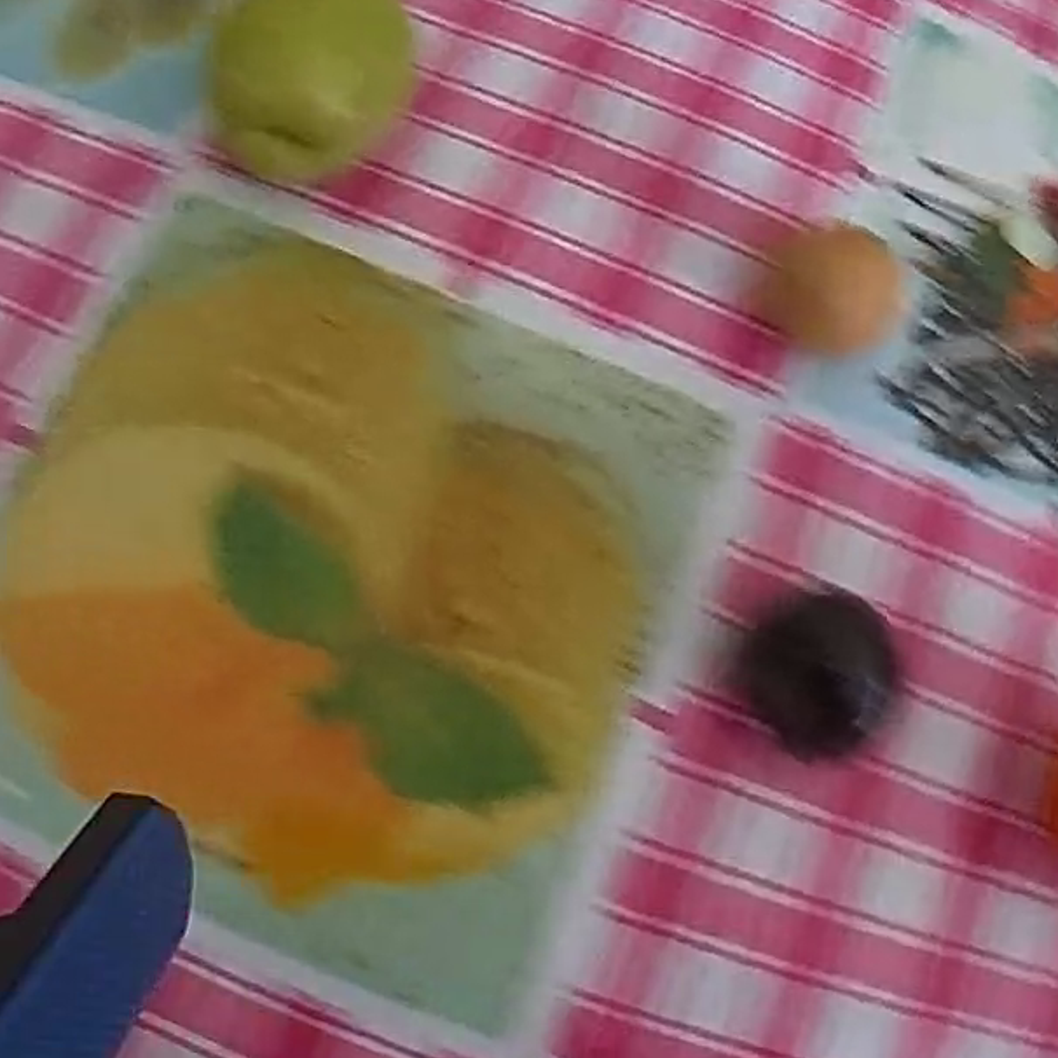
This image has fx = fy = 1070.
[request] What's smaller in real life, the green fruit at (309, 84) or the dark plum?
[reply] The dark plum.
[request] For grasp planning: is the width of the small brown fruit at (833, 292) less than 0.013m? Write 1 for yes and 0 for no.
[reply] 0
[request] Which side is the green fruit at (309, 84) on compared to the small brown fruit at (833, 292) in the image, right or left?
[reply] Left.
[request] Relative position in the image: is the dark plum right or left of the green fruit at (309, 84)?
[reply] Right.
